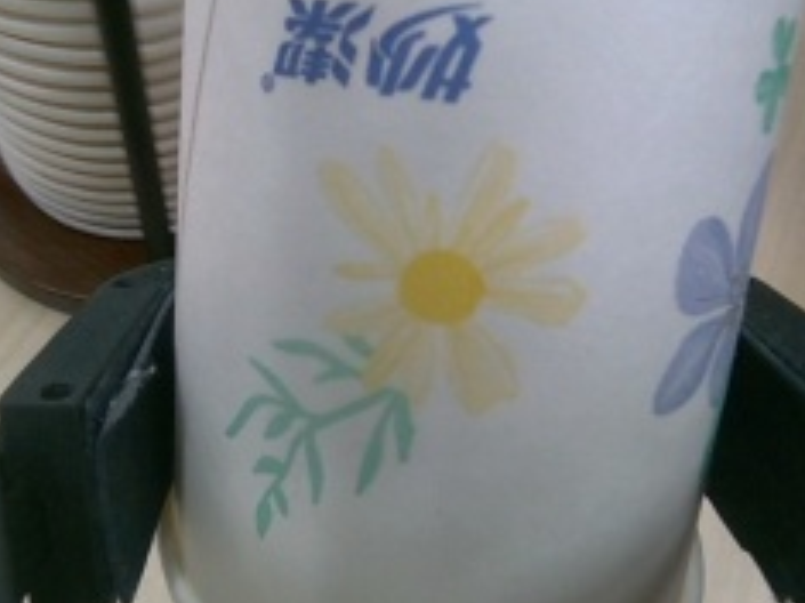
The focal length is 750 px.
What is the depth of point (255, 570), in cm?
6.5
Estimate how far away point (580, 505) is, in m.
0.059
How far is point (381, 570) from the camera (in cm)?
6.0
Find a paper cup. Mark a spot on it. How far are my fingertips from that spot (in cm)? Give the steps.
Where the fingertips would meet: pixel (416, 310), depth ≈ 11.4 cm
Paper cup: pixel (491, 39), depth ≈ 4.9 cm
Ahead = object depth − fingertip depth = 4.9 − 11.4 = -6.5 cm
Right of the fingertips ≈ 0.0 cm
Down from the fingertips ≈ -2.2 cm
Straight-line distance = √(ahead² + right² + down²) = √((-6.5)² + 0.0² + (-2.2)²) = 6.9 cm
